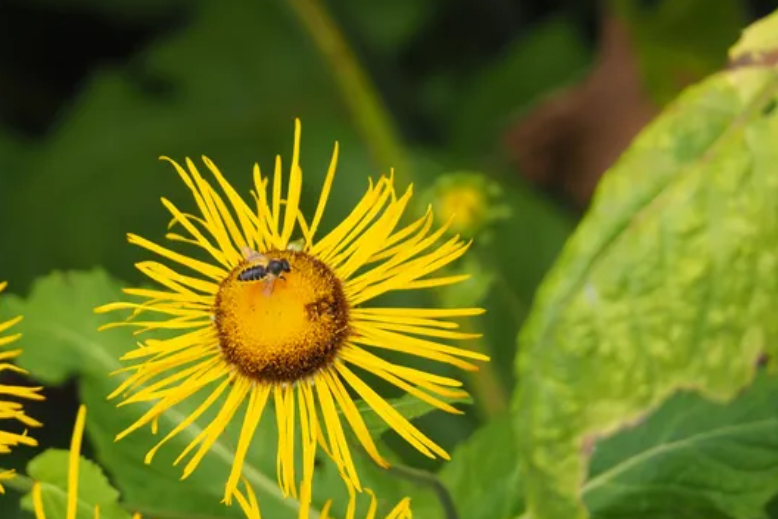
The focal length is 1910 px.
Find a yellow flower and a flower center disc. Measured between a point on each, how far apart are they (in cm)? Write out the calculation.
Yellow flower: pixel (291, 317), depth ≈ 34.8 cm
Flower center disc: pixel (282, 319), depth ≈ 34.8 cm
Gap across the image ≈ 0.2 cm
Depth gap = 34.8 - 34.8 = 0.0 cm
Total distance = √(gap across the image² + depth gap²) = √(0.2² + 0.0²) = 0.2 cm
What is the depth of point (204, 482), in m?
0.398
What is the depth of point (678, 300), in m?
0.325
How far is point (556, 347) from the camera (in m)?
0.321
